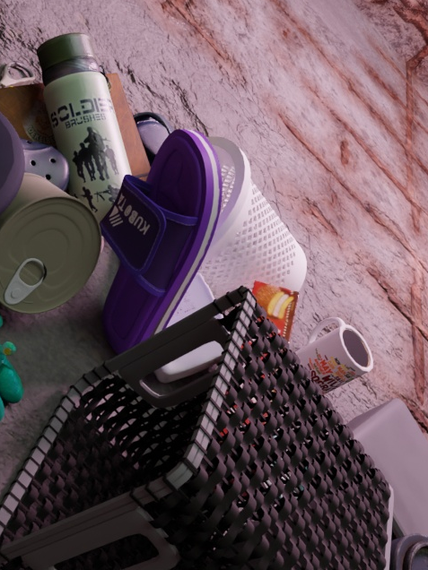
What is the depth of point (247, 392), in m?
0.932
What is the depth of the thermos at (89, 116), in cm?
94.7
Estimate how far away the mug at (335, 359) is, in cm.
120.7
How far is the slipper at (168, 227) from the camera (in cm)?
86.4
